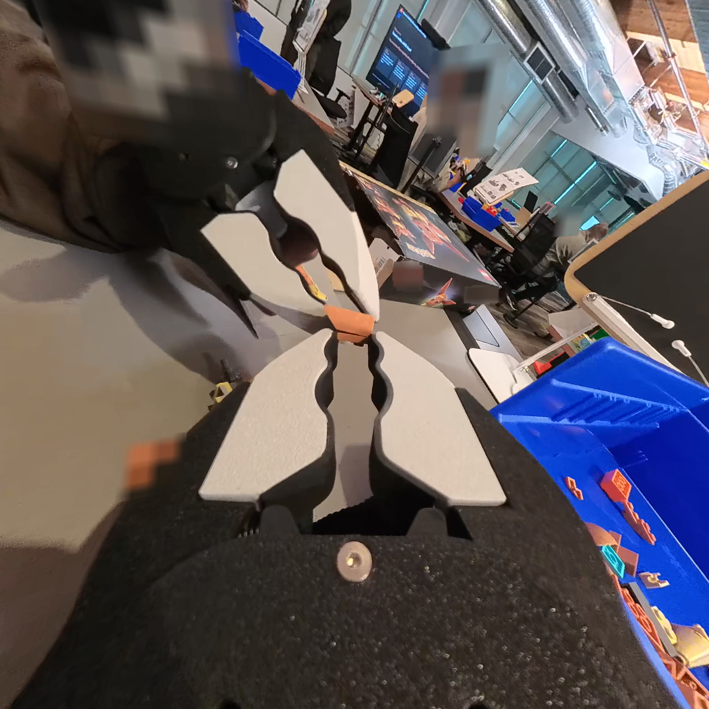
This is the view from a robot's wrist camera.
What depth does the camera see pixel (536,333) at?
157.1 in.
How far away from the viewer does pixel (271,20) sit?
185.0 in.
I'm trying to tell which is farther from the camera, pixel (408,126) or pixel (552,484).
Pixel (408,126).
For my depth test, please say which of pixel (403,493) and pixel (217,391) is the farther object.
Pixel (217,391).
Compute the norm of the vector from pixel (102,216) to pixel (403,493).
11.0 in.
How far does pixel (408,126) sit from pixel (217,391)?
94.4 in.
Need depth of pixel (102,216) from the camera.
8.6 in.
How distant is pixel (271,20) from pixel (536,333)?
247.2 in.
